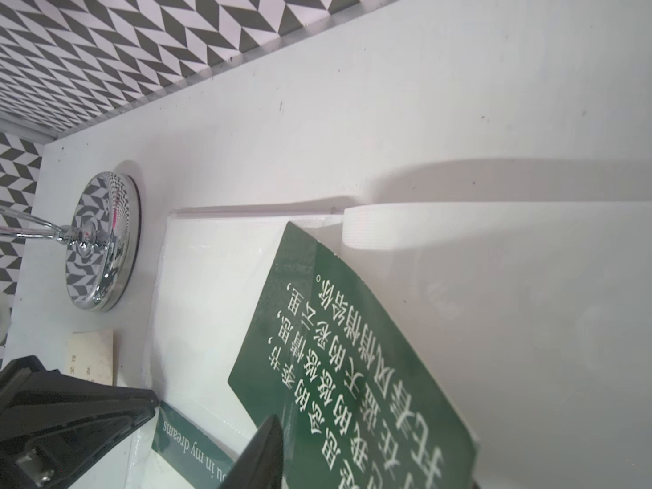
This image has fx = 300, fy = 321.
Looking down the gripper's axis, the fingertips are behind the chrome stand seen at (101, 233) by 9.1 inches.
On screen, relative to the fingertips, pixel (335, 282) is higher.
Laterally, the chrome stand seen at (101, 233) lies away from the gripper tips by 9.3 inches left.
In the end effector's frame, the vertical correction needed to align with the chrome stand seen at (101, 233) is 1.5 inches down.
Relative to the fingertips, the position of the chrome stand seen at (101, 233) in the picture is higher.
